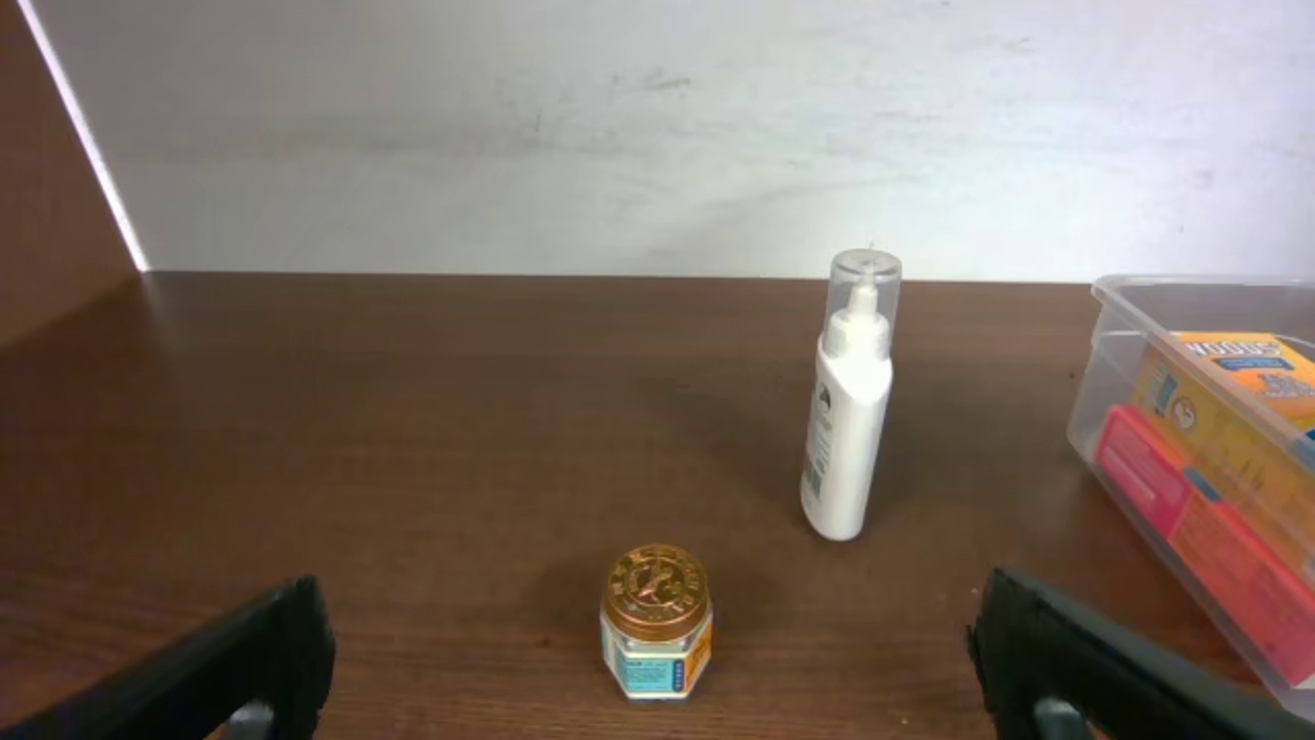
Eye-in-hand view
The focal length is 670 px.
To place the small gold-lidded jar at the bin near x=1129, y=340, which direction across the image would it travel, left or right?
[A] right
[B] left
[A]
Does the small gold-lidded jar stay within the width that fits between gripper fingers opened to 10 cm?
[A] No
[B] Yes
[B]
Measured from the camera's view, what's the offset of the small gold-lidded jar near x=654, y=619 from the white pump bottle near x=847, y=401 in left/right, up/down and forward/back?
[A] right by 8.5 cm; up by 7.8 cm; back by 5.0 cm
[B] left by 8.5 cm; up by 7.8 cm; back by 5.0 cm
[C] left by 8.5 cm; down by 7.8 cm; back by 5.0 cm
[D] right by 8.5 cm; down by 7.8 cm; back by 5.0 cm
[C]
Does the white pump bottle span less than 8 cm in width?
[A] No
[B] Yes
[B]
